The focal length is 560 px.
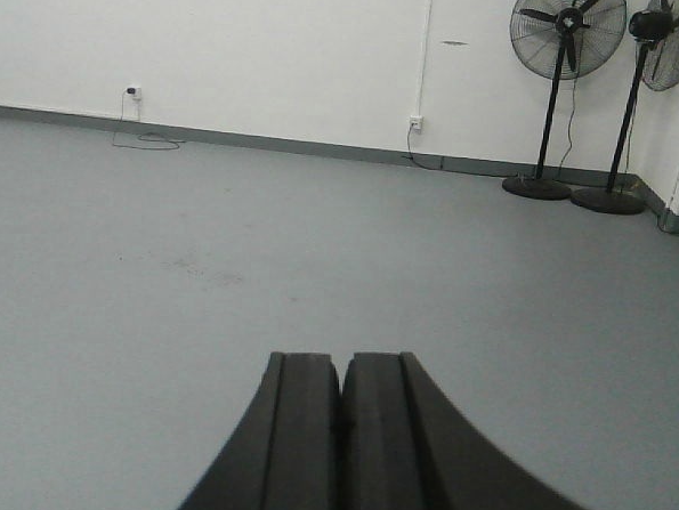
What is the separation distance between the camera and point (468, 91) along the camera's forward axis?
3604 millimetres

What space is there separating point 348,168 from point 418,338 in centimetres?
207.6

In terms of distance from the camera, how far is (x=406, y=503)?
0.315 feet

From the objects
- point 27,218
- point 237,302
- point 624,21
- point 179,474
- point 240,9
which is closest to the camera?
point 179,474

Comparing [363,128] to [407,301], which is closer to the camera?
[407,301]

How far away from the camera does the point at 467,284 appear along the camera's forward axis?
221.7 cm

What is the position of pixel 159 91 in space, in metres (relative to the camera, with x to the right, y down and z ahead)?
(-1.303, -1.182, 4.081)

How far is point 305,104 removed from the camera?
3877mm

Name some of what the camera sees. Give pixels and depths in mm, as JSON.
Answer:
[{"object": "white wall", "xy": [264, 56], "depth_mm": 3805}]

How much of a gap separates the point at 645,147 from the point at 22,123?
14.474 ft

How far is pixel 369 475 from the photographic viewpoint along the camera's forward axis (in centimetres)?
10.1

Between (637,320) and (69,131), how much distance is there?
3907 millimetres

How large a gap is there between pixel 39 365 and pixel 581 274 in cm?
201.1

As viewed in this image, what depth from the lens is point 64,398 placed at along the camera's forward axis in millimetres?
1478

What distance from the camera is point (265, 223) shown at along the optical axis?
270.6 centimetres

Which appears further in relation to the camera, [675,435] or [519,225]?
[519,225]

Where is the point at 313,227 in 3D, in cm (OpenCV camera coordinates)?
(-12.6, -13.1, 269.4)

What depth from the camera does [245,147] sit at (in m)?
4.092
